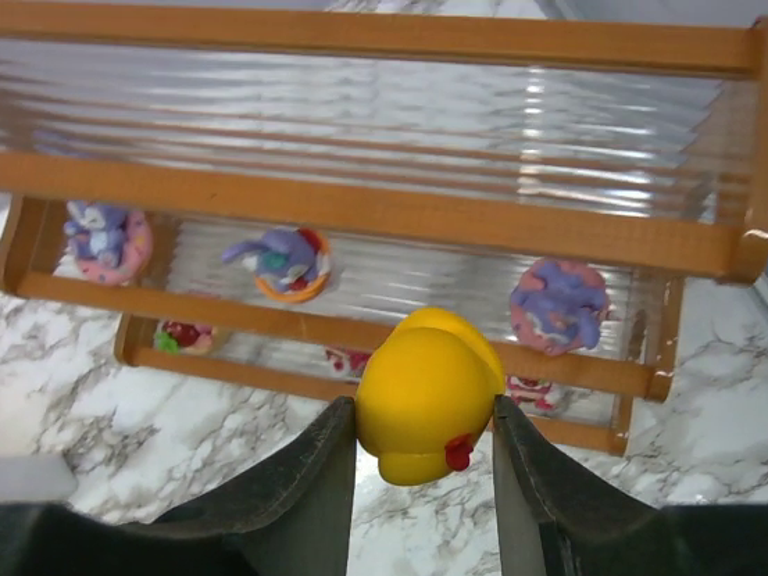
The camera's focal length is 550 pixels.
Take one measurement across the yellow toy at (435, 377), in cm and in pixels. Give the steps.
Real size ≈ 4.9 cm
Endpoints: (385, 481), (464, 319)
Apparent size = sqrt((464 - 385)^2 + (481 - 319)^2) = 180 px
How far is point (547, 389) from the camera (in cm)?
43.6
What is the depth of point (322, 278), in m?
0.34
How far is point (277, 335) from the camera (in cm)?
37.9
